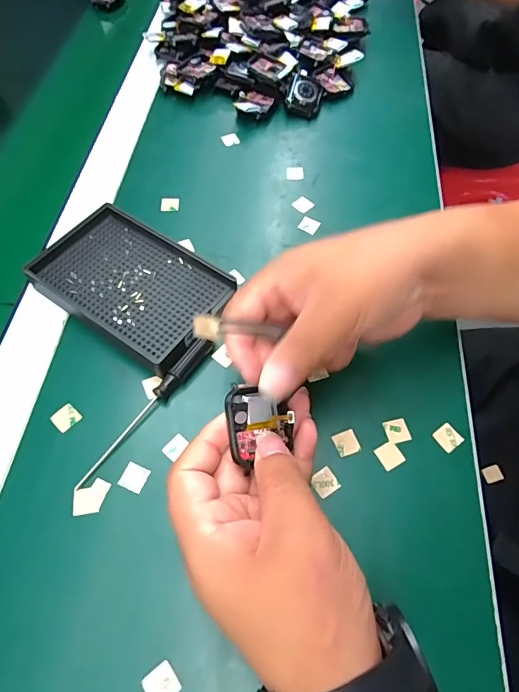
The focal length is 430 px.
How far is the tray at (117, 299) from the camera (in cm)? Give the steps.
Edges: (53, 244), (198, 344)
True span ~ 13.6 cm
Span in pixels = sqrt((198 - 53)**2 + (344 - 244)**2) = 176 px
Distance = focal length * true span / span in pixels = 430 * 13.6 / 176 = 33.2 cm
